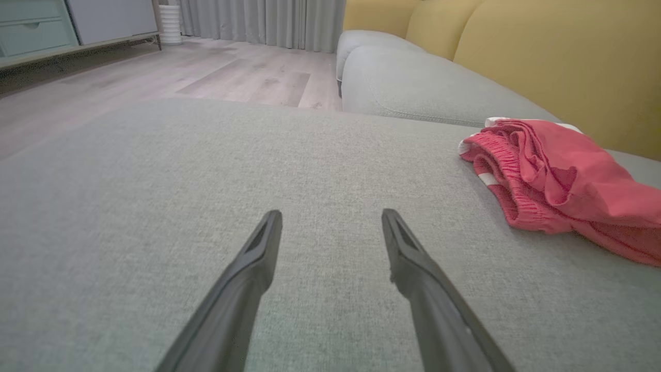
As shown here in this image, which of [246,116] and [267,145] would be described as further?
[246,116]

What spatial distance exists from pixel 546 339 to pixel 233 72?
7.567ft

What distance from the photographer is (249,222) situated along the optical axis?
7.11 inches

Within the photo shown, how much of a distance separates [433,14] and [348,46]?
2.447 ft

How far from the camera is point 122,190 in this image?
0.197 meters

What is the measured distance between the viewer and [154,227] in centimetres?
17.0

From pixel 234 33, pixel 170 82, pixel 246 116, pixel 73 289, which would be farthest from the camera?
pixel 234 33

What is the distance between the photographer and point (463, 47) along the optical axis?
1.343 m

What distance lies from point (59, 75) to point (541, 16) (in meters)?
2.576

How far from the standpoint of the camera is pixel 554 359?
0.132 m

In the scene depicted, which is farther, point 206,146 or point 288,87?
point 288,87

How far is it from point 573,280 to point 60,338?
1.013 feet

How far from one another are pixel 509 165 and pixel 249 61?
2602mm

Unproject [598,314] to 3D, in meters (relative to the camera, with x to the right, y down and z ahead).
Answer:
(0.172, 0.075, 0.151)

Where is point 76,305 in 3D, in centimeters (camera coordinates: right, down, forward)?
(-13.7, 5.8, 12.9)

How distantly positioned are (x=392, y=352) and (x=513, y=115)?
2.229 ft

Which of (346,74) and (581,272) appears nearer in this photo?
(581,272)

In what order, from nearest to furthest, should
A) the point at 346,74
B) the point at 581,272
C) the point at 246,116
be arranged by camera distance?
the point at 581,272
the point at 246,116
the point at 346,74

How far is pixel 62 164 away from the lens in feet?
0.731

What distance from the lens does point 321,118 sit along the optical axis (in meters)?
0.353

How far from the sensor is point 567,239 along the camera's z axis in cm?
19.6

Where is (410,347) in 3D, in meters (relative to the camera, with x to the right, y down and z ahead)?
(0.042, 0.079, 0.131)

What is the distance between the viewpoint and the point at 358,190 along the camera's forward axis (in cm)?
21.9
